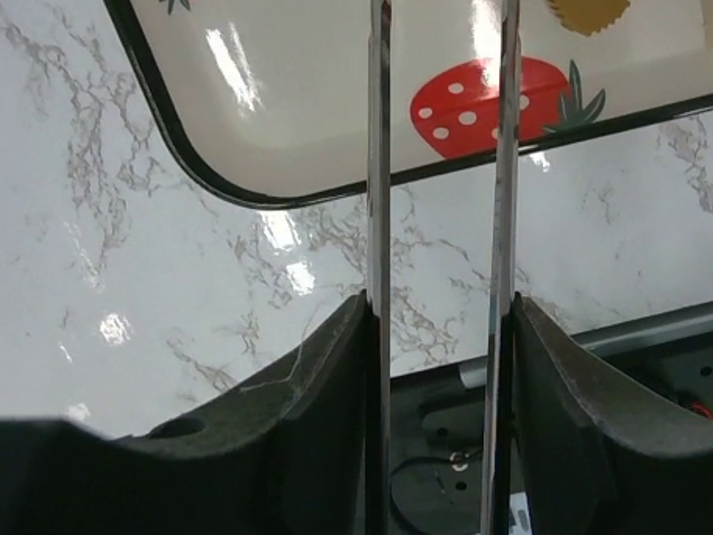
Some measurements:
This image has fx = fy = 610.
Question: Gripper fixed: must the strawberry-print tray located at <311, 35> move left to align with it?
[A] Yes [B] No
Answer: B

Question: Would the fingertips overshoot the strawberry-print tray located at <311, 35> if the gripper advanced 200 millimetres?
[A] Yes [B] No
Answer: A

